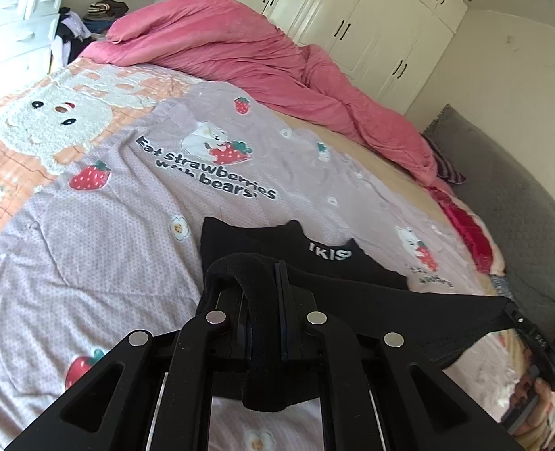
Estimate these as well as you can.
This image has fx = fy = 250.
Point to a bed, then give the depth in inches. (x=104, y=235), 9 inches
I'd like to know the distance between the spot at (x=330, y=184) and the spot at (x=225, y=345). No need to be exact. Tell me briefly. Approximately 22 inches.
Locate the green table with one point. I'd need a view that shows the green table, and this one doesn't.
